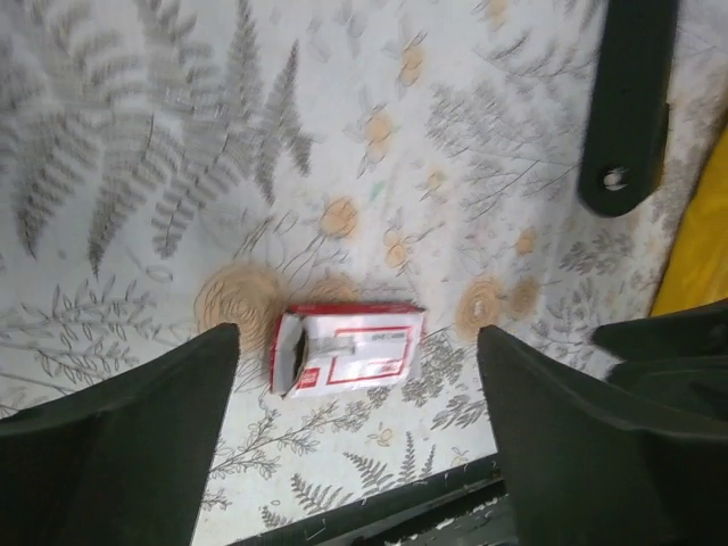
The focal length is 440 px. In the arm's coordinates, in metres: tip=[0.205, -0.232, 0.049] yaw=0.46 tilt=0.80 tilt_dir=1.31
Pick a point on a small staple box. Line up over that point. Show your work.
Small staple box: at (332, 347)
Going straight down, the gripper lands at: (287, 291)
Gap right in the picture ≈ 0.013 m
Gap up in the picture ≈ -0.024 m
Picture right, in the arm's axes = (cos(yaw), sin(yaw)) = (cos(0.46), sin(0.46)) = (0.896, 0.444)
Picture up, in the arm's axes = (-sin(yaw), cos(yaw)) = (-0.444, 0.896)
Move = gap right · picture right + gap up · picture up = 0.013 · (0.896, 0.444) + (-0.024) · (-0.444, 0.896) = (0.022, -0.016) m
Target = tip + move = (0.205, -0.232) + (0.022, -0.016) = (0.227, -0.248) m
Length of the move = √(0.022² + (-0.016)²) = 0.027 m
Already lined up (within 0.02 m)? 0.027 ≥ 0.02, so no
